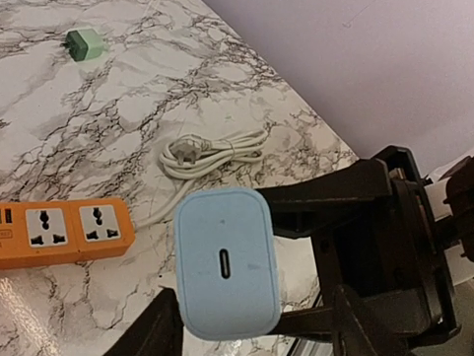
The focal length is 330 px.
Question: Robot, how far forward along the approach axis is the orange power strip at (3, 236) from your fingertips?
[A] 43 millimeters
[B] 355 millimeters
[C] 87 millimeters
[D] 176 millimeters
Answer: [C] 87 millimeters

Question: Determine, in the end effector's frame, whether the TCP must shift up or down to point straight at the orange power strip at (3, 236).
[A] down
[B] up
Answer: [A] down

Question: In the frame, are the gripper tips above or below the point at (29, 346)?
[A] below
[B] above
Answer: [B] above

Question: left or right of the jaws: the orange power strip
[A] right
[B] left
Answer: [B] left

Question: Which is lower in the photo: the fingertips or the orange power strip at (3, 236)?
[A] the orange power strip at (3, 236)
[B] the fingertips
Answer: [B] the fingertips

